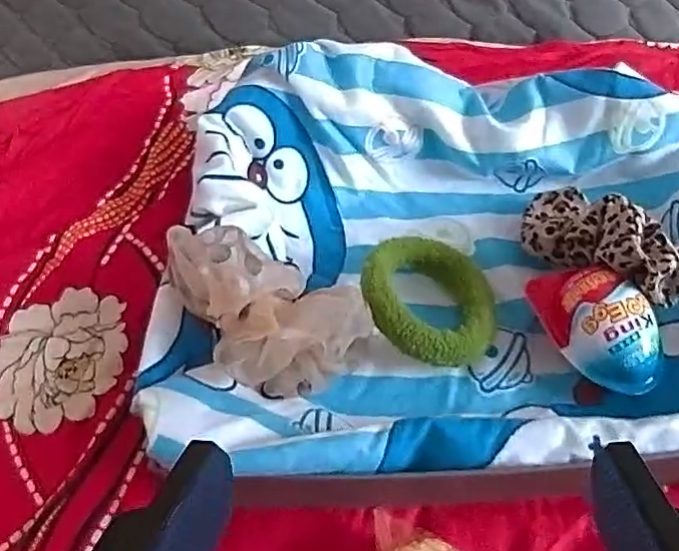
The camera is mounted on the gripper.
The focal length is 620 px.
Input: For this photo, is the striped cartoon cloth @ (487, 163) or the spot at (186, 144) closer to the camera?
Output: striped cartoon cloth @ (487, 163)
Input: Estimate the true distance between the spot at (139, 527) and the striped cartoon cloth @ (487, 163). (Unit: millimeters) Roughly is fine. Number only.
Output: 301
Input: How far would I have to move to get from the spot at (358, 235) to the spot at (121, 498) in a straight line? (Unit: millimeters) Roughly is fine. Number only.
Output: 181
Input: the spot at (139, 527) further than 40 millimetres from cam
Yes or no?
Output: Yes
